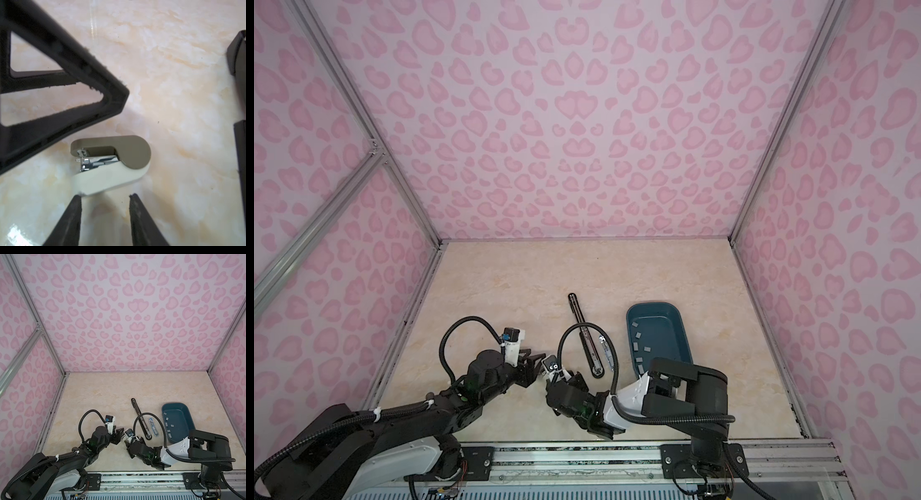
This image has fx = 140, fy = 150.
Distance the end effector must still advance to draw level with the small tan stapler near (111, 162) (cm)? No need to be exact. 2 cm
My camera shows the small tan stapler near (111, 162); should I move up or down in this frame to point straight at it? up
